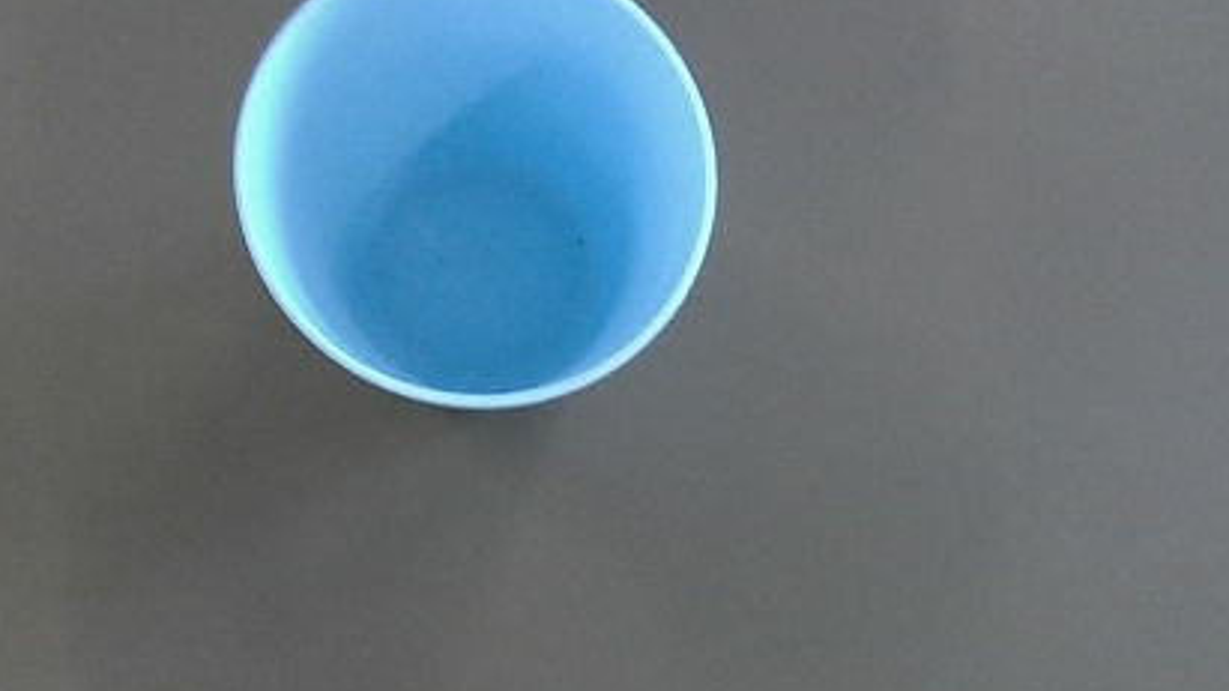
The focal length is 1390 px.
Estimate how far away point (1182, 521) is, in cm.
31.9
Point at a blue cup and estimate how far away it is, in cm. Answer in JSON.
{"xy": [476, 139], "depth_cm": 29.3}
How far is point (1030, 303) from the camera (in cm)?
31.7
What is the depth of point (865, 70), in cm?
31.5
